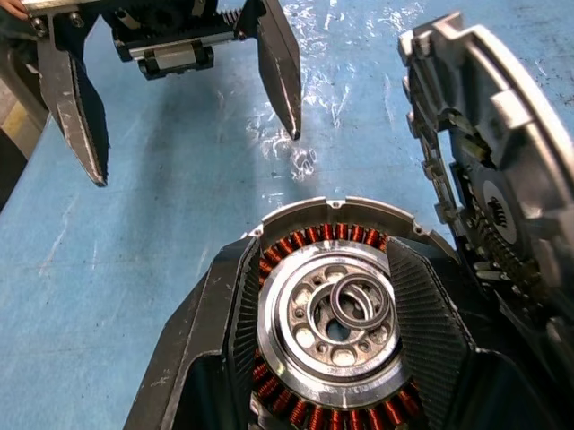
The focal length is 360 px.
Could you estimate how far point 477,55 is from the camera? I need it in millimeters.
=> Roughly 63 mm.
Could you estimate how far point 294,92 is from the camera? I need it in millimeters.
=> Roughly 140 mm.
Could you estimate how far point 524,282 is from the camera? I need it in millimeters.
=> Roughly 69 mm.
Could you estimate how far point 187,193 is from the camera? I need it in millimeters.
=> Roughly 194 mm.
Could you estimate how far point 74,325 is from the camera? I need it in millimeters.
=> Roughly 156 mm.
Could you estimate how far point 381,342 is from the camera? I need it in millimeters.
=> Roughly 123 mm.
